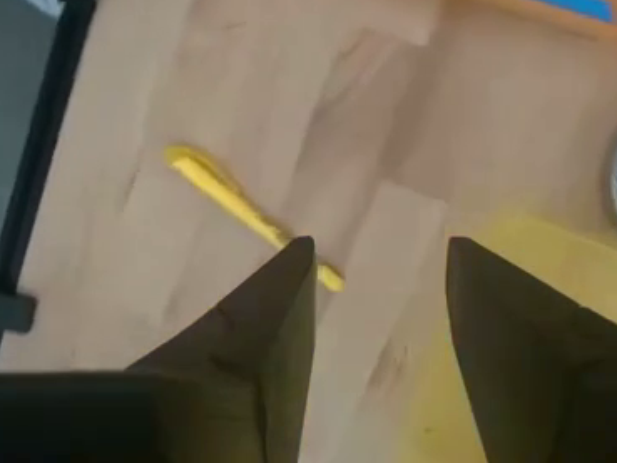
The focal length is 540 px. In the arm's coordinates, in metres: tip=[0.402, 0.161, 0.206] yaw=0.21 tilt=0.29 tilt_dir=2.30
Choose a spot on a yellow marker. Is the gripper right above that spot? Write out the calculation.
Yellow marker: at (249, 214)
Spot straight below the gripper: (404, 162)
Offset right in the picture ≈ -0.092 m
Offset up in the picture ≈ -0.034 m
Picture right, in the arm's axes = (cos(yaw), sin(yaw)) = (cos(0.21), sin(0.21)) = (0.978, 0.208)
Picture up, in the arm's axes = (-sin(yaw), cos(yaw)) = (-0.208, 0.978)
Move = offset right × picture right + offset up × picture up = -0.092 × (0.978, 0.208) + (-0.034) × (-0.208, 0.978) = (-0.083, -0.052) m
Goal = tip + move = (0.402, 0.161) + (-0.083, -0.052) = (0.319, 0.109) m
Distance to move = √((-0.083)² + (-0.052)²) = 0.098 m
Lined up (within 0.02 m)? 0.098 ≥ 0.02, so no
